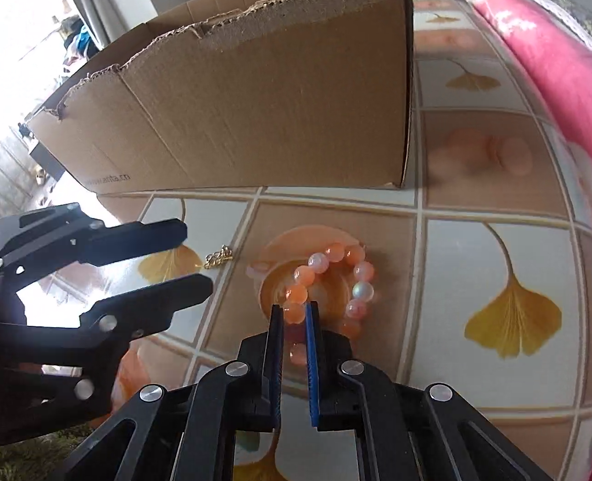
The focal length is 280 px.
further back: the torn cardboard box at (x=272, y=100) or the surface at (x=247, y=149): surface at (x=247, y=149)
depth reading for the surface at (x=367, y=387) (metres): 0.066
the table at (x=474, y=265) depth (from camera) (metres): 0.116
Distance (the table at (x=474, y=265), the torn cardboard box at (x=272, y=100)) (metres): 0.122
distance camera to the surface at (x=107, y=109) (metres): 0.129
lens-to-surface at (x=210, y=61) distance (metres): 0.100
farther target (the surface at (x=255, y=59), the surface at (x=227, y=204)): surface at (x=227, y=204)
distance camera to the surface at (x=426, y=368) (metres): 0.102
